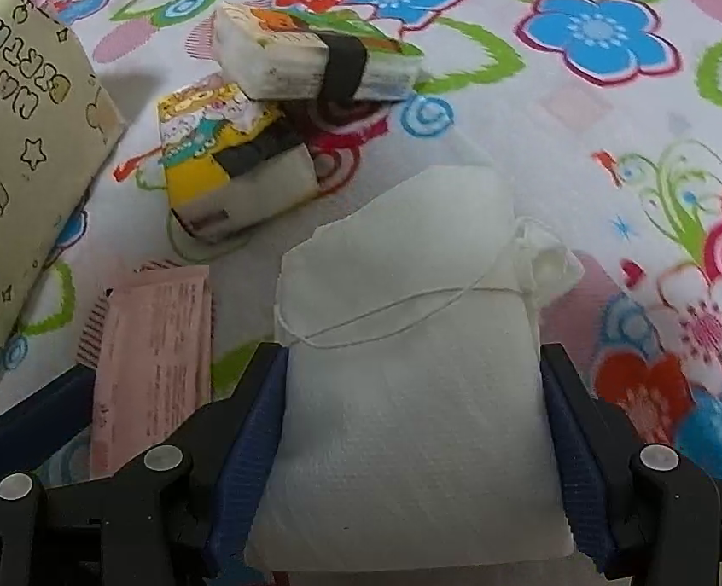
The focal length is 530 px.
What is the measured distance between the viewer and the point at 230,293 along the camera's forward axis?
17.3 cm

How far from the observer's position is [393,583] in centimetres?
11.9

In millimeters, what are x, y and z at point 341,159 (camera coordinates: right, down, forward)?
(-8, -50, 195)

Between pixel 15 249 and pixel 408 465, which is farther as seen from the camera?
pixel 15 249

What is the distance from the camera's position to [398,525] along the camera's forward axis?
0.310 feet

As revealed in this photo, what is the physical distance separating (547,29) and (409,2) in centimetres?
7.8

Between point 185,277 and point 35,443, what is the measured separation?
0.250 ft

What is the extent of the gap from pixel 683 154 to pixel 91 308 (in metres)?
0.231

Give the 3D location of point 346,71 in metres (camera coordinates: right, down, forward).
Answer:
(-0.006, -0.080, 0.179)

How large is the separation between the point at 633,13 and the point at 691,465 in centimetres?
24.2

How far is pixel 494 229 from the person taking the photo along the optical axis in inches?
4.32

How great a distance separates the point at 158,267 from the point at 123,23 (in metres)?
0.242

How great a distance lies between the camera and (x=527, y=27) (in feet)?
0.723

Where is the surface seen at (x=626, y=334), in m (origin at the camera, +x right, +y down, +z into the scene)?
(0.076, 0.014, 0.139)

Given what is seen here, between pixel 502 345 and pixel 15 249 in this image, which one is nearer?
pixel 502 345

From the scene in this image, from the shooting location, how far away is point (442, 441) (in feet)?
0.315

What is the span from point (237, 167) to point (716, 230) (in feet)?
0.539

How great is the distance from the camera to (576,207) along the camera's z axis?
0.537 ft

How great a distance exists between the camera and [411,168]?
0.186 meters

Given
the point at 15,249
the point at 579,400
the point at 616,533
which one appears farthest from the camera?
the point at 15,249

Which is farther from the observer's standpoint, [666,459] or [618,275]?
[618,275]

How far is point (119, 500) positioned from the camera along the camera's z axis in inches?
2.85

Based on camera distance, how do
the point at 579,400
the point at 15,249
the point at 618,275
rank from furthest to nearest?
the point at 15,249
the point at 618,275
the point at 579,400
